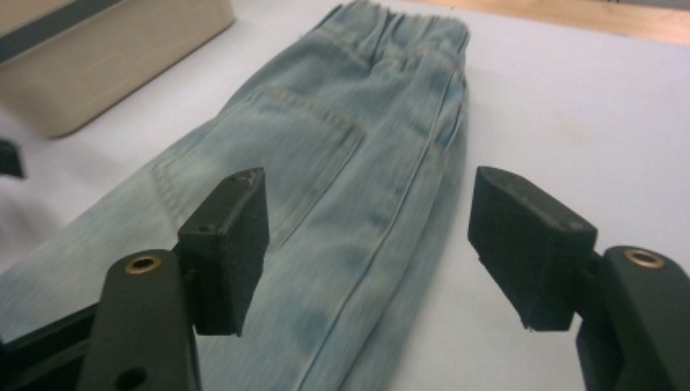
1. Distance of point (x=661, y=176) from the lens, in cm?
The camera is 20.5 centimetres from point (x=661, y=176).
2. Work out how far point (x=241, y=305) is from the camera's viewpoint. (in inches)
It's about 3.2 inches away.
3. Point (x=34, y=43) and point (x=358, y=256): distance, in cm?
It's about 30.4 centimetres.
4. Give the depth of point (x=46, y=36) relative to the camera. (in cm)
Point (x=46, y=36) sits about 27.7 centimetres away.
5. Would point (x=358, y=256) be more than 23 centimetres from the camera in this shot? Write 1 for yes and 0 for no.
0
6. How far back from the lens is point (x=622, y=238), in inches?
7.3 inches or so.
